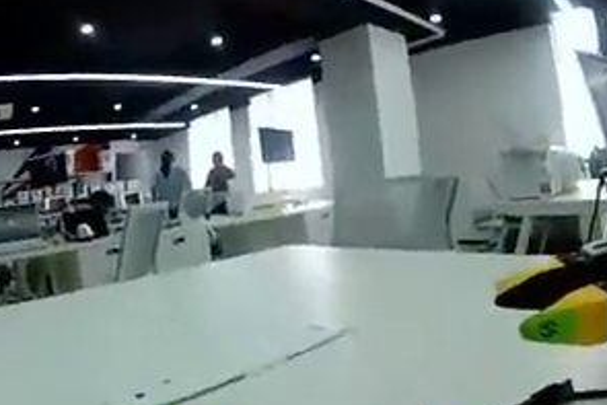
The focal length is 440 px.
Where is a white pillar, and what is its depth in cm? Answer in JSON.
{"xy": [371, 116], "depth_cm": 396.4}
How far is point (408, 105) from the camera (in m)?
4.17
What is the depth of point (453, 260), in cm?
80.6
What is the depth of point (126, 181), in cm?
464.0
